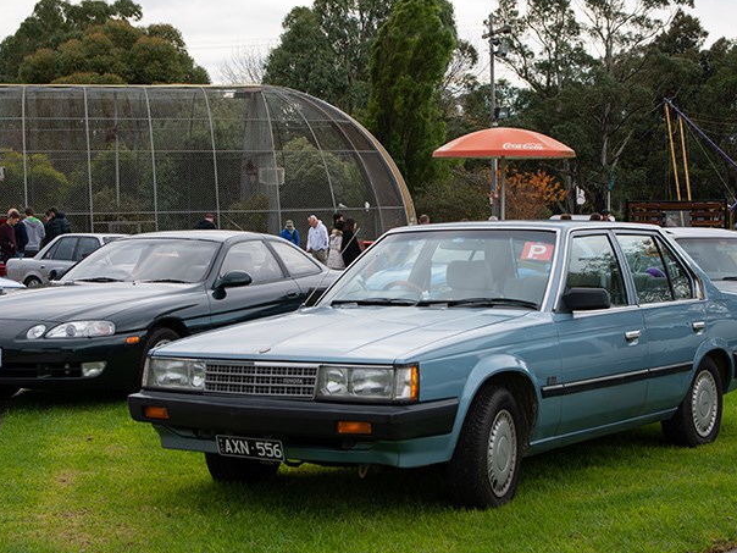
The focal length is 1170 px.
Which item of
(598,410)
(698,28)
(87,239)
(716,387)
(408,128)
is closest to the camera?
(598,410)

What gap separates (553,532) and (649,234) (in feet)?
9.91

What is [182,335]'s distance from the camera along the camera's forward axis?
32.2 ft

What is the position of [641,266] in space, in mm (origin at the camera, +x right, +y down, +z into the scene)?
(1751, -63, 7486)

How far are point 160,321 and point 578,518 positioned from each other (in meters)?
4.83

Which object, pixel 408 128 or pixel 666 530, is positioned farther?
pixel 408 128

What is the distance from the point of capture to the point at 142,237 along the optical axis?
36.5 ft

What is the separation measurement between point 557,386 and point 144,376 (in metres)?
2.19

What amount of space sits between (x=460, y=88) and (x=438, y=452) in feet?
195

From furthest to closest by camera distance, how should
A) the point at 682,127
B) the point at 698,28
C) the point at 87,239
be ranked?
the point at 698,28 > the point at 682,127 > the point at 87,239

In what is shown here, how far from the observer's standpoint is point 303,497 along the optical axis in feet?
20.4

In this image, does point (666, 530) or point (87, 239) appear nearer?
point (666, 530)

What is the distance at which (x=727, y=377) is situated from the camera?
26.6ft

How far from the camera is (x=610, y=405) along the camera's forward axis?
674cm

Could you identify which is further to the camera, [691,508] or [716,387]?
[716,387]

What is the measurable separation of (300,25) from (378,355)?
53593mm

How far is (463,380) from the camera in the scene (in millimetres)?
5593

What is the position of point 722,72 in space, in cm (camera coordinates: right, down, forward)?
(1939, -1115, 6375)

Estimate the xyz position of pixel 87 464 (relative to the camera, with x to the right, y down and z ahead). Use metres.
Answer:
(-1.72, 1.15, 7.19)

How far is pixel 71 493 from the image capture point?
6396 millimetres

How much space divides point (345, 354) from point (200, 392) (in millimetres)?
835

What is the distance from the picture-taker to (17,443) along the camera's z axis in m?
7.83

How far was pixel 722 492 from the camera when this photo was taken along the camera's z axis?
627 centimetres
